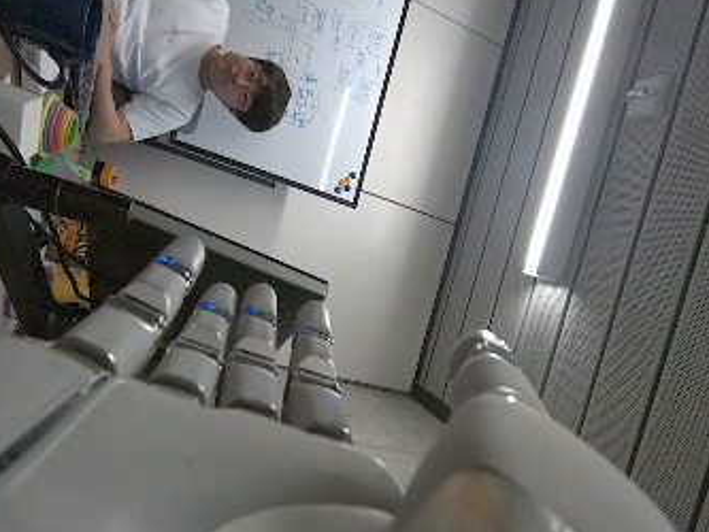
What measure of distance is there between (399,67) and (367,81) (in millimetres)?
370

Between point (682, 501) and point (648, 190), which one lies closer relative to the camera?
point (682, 501)

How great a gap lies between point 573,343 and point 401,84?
4.544ft

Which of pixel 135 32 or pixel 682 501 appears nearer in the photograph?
pixel 682 501

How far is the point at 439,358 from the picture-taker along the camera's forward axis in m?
2.40

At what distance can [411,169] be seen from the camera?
2432 millimetres

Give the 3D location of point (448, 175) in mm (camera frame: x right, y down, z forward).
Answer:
(483, -428, 2504)

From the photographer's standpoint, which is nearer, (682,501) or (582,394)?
(682,501)

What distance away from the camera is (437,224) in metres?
2.51

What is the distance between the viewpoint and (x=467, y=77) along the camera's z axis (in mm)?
2486

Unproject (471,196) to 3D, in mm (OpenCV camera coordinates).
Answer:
(602, -324, 2487)

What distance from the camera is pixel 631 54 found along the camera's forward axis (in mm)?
1789

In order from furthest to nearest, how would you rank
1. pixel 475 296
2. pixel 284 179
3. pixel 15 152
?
pixel 475 296 > pixel 284 179 > pixel 15 152

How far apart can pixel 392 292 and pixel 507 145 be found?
86.0cm

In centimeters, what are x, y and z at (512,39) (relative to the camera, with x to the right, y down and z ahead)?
(79.8, -105.9, 251.0)

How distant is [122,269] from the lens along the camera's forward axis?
0.75 metres

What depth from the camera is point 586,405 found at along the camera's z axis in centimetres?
158.7

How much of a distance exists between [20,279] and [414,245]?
6.765 feet

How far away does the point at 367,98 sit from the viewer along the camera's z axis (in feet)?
6.80

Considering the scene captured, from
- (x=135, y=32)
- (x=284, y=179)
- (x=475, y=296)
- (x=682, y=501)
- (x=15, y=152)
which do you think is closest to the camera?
(x=15, y=152)

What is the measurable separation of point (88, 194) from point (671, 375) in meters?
1.52

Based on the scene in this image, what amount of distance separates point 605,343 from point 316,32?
60.68 inches

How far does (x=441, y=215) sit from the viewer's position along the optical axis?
2.52m
